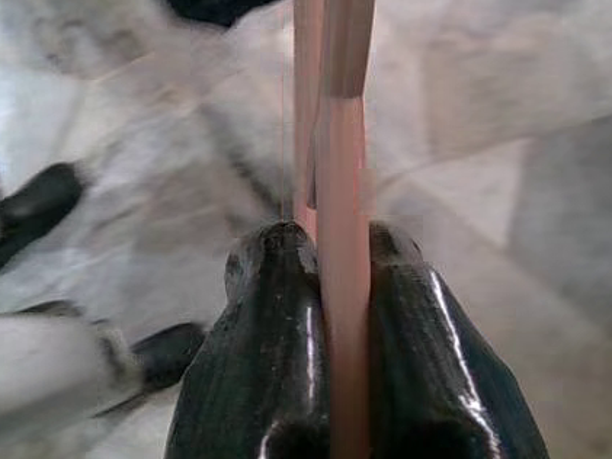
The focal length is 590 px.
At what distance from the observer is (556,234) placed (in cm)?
82.8

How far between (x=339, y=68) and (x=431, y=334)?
0.035 meters

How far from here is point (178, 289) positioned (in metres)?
0.738

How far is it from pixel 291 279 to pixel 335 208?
0.011 m

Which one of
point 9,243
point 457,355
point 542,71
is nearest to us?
point 457,355

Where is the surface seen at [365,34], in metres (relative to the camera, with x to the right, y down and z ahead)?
(0.007, -0.025, 0.075)

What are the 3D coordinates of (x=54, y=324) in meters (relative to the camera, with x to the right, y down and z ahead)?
(-0.151, 0.057, 0.348)

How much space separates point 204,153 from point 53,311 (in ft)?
1.430

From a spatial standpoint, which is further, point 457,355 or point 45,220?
point 45,220

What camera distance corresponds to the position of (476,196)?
816mm

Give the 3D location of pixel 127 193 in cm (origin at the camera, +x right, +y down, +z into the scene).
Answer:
(-23.3, -4.6, 75.9)

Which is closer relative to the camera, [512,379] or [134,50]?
[512,379]

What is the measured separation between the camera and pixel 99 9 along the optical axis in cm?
81.3

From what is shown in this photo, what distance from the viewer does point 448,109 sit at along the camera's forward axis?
830mm

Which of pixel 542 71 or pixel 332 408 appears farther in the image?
pixel 542 71

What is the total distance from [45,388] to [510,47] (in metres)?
0.774

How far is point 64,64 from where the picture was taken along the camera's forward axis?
2.603 ft

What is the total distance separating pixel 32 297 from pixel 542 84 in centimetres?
74.9

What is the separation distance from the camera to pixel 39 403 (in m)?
0.312

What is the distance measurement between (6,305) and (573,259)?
0.755 meters

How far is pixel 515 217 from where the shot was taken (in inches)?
32.32

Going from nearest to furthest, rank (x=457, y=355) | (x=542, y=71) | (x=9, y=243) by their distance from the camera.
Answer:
(x=457, y=355)
(x=9, y=243)
(x=542, y=71)

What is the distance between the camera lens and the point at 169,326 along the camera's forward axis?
725mm
